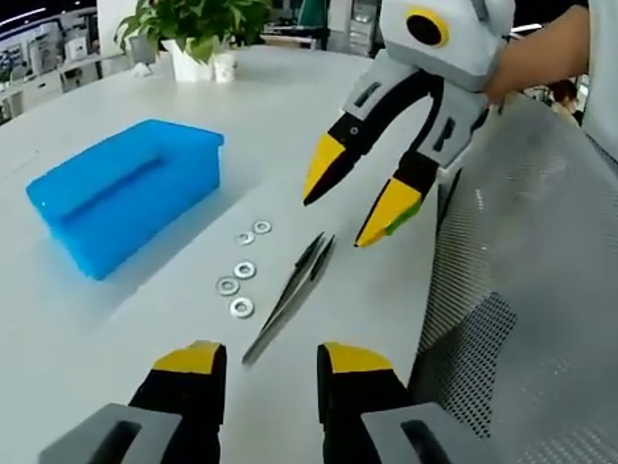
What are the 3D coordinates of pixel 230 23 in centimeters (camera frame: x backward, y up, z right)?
(-50.4, 49.5, -16.8)

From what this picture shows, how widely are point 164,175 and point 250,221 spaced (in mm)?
81

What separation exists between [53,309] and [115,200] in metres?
0.098

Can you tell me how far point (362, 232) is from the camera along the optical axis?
167 millimetres

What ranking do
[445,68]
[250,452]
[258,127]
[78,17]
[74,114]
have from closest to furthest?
[250,452], [445,68], [258,127], [74,114], [78,17]

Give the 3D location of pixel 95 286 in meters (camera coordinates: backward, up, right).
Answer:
(-0.156, -0.042, -0.153)

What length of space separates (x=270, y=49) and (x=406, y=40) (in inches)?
60.88

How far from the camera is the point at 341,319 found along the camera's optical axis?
0.172 m

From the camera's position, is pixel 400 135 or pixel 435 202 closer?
pixel 435 202

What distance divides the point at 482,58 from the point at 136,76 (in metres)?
1.023

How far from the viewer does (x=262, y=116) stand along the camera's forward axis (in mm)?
424

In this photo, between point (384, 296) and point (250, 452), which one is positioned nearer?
point (250, 452)

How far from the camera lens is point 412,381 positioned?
0.156 meters

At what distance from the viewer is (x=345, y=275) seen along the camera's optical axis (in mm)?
200

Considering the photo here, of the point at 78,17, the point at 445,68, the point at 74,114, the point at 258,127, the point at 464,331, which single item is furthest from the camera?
the point at 78,17

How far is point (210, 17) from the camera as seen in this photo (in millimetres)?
469

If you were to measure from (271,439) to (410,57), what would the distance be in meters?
0.237

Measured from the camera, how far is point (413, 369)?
161 millimetres

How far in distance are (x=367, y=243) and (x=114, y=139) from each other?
26.6 cm

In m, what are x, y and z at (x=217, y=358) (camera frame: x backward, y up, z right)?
(-0.086, -0.045, -0.030)

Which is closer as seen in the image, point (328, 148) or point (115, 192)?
point (328, 148)

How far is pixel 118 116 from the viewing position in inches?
16.00

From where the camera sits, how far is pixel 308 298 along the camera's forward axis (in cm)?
18.1
